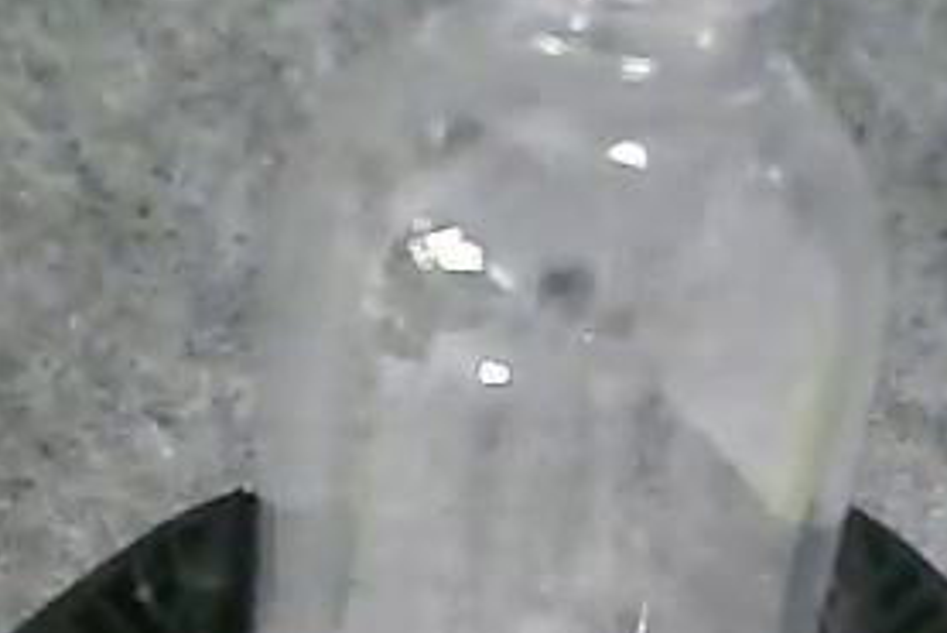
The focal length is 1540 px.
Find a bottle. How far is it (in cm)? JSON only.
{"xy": [579, 285], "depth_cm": 13.4}
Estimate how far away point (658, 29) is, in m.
0.128
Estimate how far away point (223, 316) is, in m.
0.145
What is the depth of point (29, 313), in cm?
14.4
